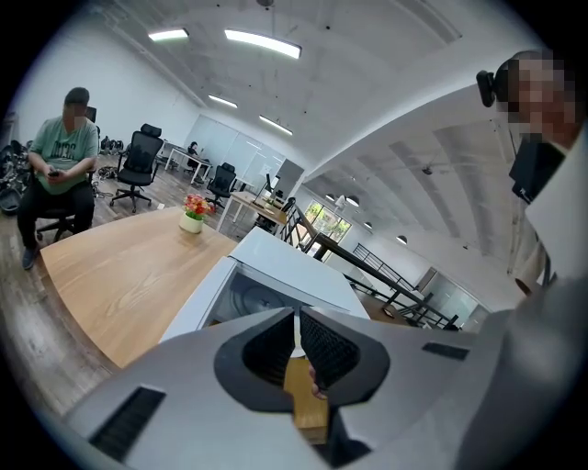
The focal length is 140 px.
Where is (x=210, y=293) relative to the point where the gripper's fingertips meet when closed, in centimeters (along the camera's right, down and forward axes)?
(-13.1, 2.8, 6.4)

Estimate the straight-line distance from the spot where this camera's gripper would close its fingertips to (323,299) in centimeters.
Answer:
25.9

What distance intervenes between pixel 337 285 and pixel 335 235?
18.249 ft

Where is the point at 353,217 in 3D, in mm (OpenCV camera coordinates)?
(2576, -903, 5957)

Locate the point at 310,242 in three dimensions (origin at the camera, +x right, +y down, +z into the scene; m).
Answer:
(0.131, 0.054, 1.290)

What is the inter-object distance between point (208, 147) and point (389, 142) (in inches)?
214.91

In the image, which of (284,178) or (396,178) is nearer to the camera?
(396,178)

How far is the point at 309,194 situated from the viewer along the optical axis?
5.778m

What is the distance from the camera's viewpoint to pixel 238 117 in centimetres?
379.2

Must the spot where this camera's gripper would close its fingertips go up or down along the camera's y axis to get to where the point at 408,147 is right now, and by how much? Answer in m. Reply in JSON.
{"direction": "up", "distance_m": 1.955}

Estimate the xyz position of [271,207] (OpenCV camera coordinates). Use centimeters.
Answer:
(-46.0, -54.8, 254.2)

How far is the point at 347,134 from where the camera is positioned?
297.3 centimetres

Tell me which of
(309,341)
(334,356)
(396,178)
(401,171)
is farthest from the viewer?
(396,178)

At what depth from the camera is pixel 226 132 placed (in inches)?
154.67

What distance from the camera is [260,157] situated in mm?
4530

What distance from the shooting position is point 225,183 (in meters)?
2.960

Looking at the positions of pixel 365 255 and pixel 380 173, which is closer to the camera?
pixel 380 173

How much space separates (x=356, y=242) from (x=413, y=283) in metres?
3.035

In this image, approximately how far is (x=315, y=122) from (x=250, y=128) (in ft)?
7.857

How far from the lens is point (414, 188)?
3.050m

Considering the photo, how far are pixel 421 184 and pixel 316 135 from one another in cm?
335.8

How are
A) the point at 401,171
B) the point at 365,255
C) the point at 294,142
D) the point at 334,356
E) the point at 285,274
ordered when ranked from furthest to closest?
the point at 365,255
the point at 294,142
the point at 401,171
the point at 285,274
the point at 334,356

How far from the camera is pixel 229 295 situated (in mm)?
419

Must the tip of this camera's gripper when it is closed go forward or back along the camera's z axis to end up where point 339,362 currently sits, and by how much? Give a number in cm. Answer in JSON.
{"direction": "back", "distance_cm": 5.0}

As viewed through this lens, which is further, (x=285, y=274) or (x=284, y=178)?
(x=284, y=178)

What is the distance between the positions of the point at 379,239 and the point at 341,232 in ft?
6.507

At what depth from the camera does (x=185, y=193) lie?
2.645 meters
